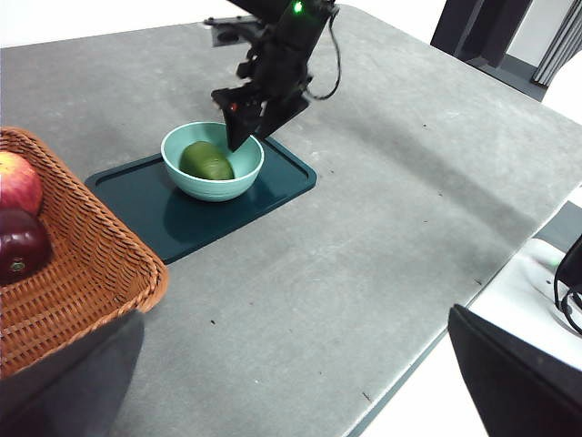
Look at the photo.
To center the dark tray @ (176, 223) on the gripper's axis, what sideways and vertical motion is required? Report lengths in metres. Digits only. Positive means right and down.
(-0.142, 0.102)
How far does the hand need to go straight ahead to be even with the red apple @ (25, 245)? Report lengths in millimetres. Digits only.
226
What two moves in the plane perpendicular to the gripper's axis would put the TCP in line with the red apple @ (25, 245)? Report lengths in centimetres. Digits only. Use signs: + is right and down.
(-23.9, 7.7)
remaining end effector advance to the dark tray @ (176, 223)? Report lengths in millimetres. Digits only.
343
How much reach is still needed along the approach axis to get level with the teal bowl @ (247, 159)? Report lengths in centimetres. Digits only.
42.7
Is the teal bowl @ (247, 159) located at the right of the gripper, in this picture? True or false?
false
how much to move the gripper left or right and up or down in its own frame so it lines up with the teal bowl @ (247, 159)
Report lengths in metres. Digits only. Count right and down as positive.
(-0.067, 0.045)
